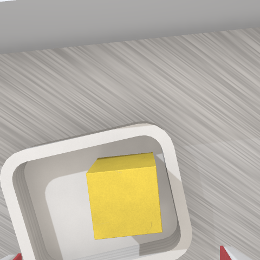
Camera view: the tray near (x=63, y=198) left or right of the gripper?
left
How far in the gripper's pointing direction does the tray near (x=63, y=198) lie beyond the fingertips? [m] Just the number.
0.082
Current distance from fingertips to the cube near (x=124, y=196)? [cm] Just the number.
4.3
